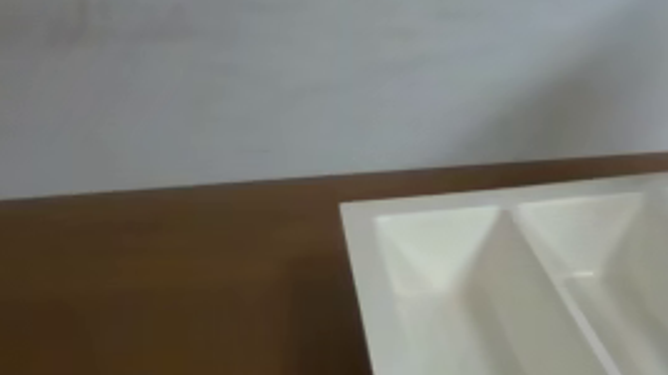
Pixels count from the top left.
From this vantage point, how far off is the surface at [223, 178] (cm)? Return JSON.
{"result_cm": 62.3}
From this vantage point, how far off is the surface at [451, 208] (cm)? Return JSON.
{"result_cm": 44.7}
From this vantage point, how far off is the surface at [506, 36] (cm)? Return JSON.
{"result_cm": 59.0}
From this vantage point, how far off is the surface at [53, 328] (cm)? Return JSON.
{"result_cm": 45.0}
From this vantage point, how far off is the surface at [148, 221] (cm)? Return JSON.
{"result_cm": 57.2}
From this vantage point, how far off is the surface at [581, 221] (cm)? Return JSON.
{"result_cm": 44.9}
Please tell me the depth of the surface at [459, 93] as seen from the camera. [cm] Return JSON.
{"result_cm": 60.4}
